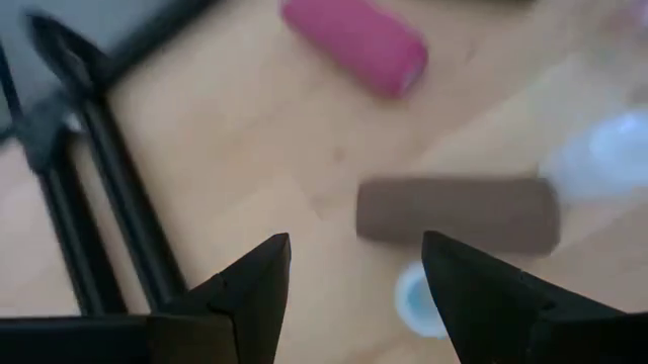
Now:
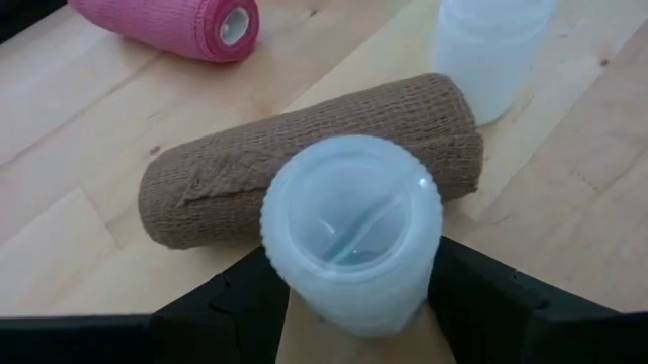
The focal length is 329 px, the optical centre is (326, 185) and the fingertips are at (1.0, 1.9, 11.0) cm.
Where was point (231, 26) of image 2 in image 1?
[409, 72]
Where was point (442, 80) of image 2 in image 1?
[549, 194]
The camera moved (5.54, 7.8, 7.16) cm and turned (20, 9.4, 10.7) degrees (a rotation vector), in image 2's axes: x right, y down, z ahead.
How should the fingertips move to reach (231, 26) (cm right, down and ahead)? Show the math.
Same point in image 1: (409, 72)
Lens distortion: small
With the camera's turn undone = (409, 72) rotated by (-20, -9.4, -10.7) degrees = (340, 184)
Shift in y = 184 - 26 = 158 px
Pixels from centre = 184 - 185 = -1 px
Depth = (focal length * move down - pixels from centre * move ahead) / shift = (329 * 7.8 - (-1) * 7.16) / 158 = (2566.2 - (-7.16)) / 158 = 2573.36 / 158 = 16.3 cm
Right of the camera: about -4.8 cm
Down from the camera: about -8.0 cm
Offset = (right, down, depth) - fingertips = (-4.8, -8.0, 16.3) - (1.0, 1.9, 11.0) = (-5.8, -9.9, 5.3) cm
Would the fingertips close on that exact spot? no
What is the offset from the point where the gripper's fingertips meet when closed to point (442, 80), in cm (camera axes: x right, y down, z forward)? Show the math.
Same point in image 1: (549, 194)
Lens distortion: small
With the camera's turn undone = (549, 194) rotated by (-20, -9.4, -10.7) degrees = (494, 271)
Shift in y = 271 - 80 = 191 px
Pixels from centre = 271 - 185 = 86 px
Depth = (focal length * move down - pixels from centre * move ahead) / shift = (329 * 7.8 - 86 * 7.16) / 191 = (2566.2 - 615.76) / 191 = 1950.44 / 191 = 10.2 cm
Right of the camera = (x - centre x) * depth / focal length = (442 - 326) * 10.2 / 329 = 3.6 cm
Down from the camera = (y - centre y) * depth / focal length = (80 - 185) * 10.2 / 329 = -3.3 cm
Offset = (right, down, depth) - fingertips = (3.6, -3.3, 10.2) - (1.0, 1.9, 11.0) = (2.6, -5.2, -0.8) cm
Would the fingertips close on that exact spot? no
